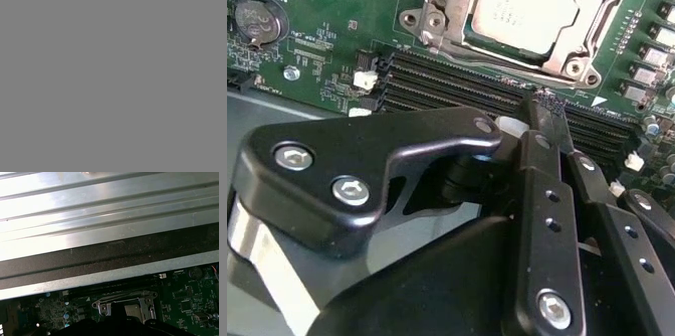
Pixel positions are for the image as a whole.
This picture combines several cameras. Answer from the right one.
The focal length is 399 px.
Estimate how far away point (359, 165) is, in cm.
7.9
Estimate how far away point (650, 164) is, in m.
0.232
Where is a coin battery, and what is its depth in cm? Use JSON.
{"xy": [257, 19], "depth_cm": 18.2}
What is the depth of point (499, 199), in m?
0.107
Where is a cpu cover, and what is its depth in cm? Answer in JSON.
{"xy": [586, 66], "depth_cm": 19.4}
